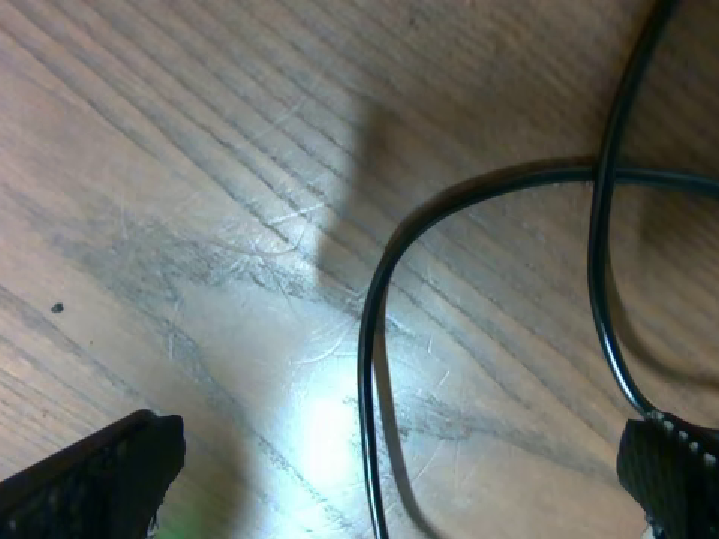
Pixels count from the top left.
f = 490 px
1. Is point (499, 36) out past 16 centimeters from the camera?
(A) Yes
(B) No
(B) No
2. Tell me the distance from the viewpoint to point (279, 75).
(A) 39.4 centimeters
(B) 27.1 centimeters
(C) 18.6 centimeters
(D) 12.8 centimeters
(D) 12.8 centimeters
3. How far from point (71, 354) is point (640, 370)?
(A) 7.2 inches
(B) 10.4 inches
(A) 7.2 inches
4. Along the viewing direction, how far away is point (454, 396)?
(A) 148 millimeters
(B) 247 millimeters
(A) 148 millimeters
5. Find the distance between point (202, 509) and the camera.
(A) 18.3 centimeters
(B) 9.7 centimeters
(A) 18.3 centimeters
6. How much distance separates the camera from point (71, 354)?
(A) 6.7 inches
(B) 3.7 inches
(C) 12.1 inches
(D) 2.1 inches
(A) 6.7 inches
